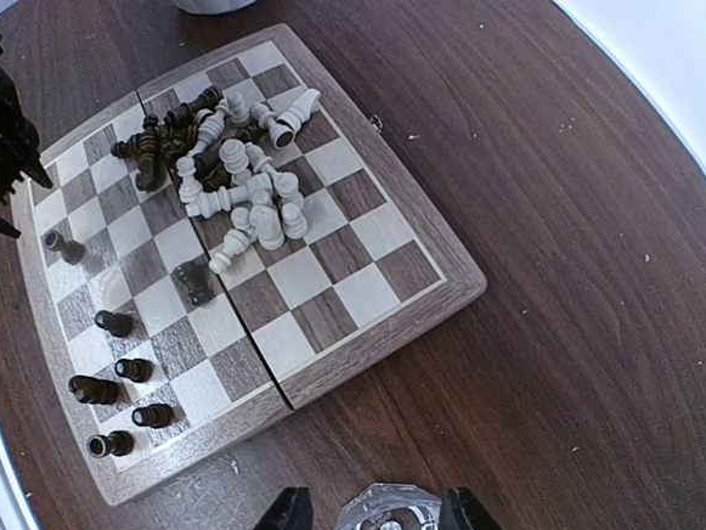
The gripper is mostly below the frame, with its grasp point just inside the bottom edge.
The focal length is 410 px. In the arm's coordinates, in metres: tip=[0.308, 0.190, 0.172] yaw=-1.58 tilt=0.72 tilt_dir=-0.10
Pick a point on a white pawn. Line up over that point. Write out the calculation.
White pawn: pixel (294, 221)
Going straight down, the gripper lands at: (355, 453)
Gap right in the image ≈ -0.036 m
Gap up in the image ≈ 0.134 m
Image right, in the arm's axes = (cos(yaw), sin(yaw)) = (cos(-1.58), sin(-1.58)) = (-0.009, -1.000)
Image up, in the arm's axes = (-sin(yaw), cos(yaw)) = (1.000, -0.009)
Move = gap right · image right + gap up · image up = -0.036 · (-0.009, -1.000) + 0.134 · (1.000, -0.009) = (0.134, 0.035) m
New position = tip + move = (0.308, 0.190) + (0.134, 0.035) = (0.442, 0.225) m
Length of the move = √(0.134² + 0.035²) = 0.138 m
Lined up already (within 0.02 m)? 0.138 ≥ 0.02, so no
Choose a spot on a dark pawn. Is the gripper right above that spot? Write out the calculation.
Dark pawn: pixel (157, 416)
Going straight down, the gripper lands at: (355, 453)
Gap right in the image ≈ -0.116 m
Gap up in the image ≈ 0.019 m
Image right, in the arm's axes = (cos(yaw), sin(yaw)) = (cos(-1.58), sin(-1.58)) = (-0.009, -1.000)
Image up, in the arm's axes = (-sin(yaw), cos(yaw)) = (1.000, -0.009)
Move = gap right · image right + gap up · image up = -0.116 · (-0.009, -1.000) + 0.019 · (1.000, -0.009) = (0.020, 0.116) m
New position = tip + move = (0.308, 0.190) + (0.020, 0.116) = (0.328, 0.306) m
Length of the move = √(0.020² + 0.116²) = 0.118 m
Lined up (within 0.02 m)? 0.118 ≥ 0.02, so no
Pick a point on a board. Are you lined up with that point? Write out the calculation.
Board: pixel (303, 315)
Going straight down, the gripper lands at: (355, 453)
Gap right in the image ≈ -0.031 m
Gap up in the image ≈ 0.083 m
Image right, in the arm's axes = (cos(yaw), sin(yaw)) = (cos(-1.58), sin(-1.58)) = (-0.009, -1.000)
Image up, in the arm's axes = (-sin(yaw), cos(yaw)) = (1.000, -0.009)
Move = gap right · image right + gap up · image up = -0.031 · (-0.009, -1.000) + 0.083 · (1.000, -0.009) = (0.083, 0.030) m
New position = tip + move = (0.308, 0.190) + (0.083, 0.030) = (0.391, 0.220) m
Length of the move = √(0.083² + 0.030²) = 0.088 m
Lined up (within 0.02 m)? 0.088 ≥ 0.02, so no
